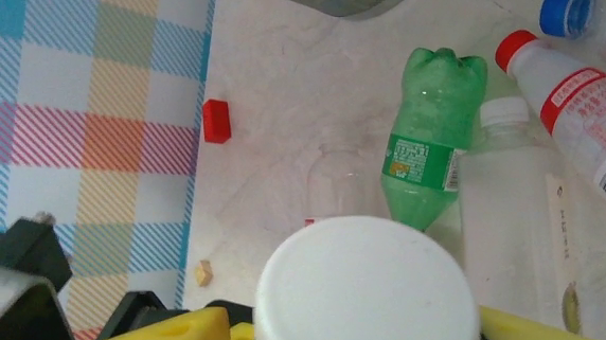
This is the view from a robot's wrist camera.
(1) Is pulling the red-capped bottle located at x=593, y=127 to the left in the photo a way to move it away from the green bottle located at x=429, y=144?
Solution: No
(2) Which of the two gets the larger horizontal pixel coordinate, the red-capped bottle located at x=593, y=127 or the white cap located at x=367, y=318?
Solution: The red-capped bottle
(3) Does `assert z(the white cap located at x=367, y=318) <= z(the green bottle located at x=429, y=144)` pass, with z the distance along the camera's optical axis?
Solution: Yes
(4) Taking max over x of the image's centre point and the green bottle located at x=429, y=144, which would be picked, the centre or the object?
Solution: The object
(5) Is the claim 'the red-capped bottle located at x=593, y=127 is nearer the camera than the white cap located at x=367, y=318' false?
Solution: Yes
